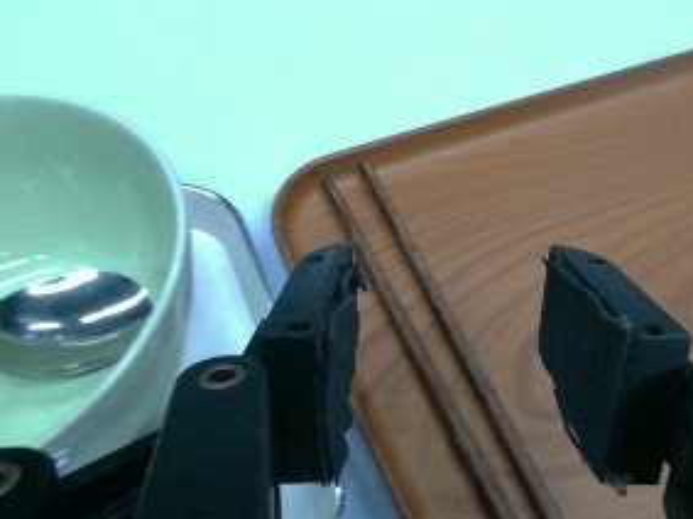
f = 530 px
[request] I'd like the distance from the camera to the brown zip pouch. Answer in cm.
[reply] brown zip pouch not visible
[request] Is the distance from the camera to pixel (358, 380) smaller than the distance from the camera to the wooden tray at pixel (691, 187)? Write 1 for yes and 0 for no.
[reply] 1
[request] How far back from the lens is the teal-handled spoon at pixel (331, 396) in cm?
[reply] not found
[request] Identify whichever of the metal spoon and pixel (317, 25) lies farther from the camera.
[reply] pixel (317, 25)
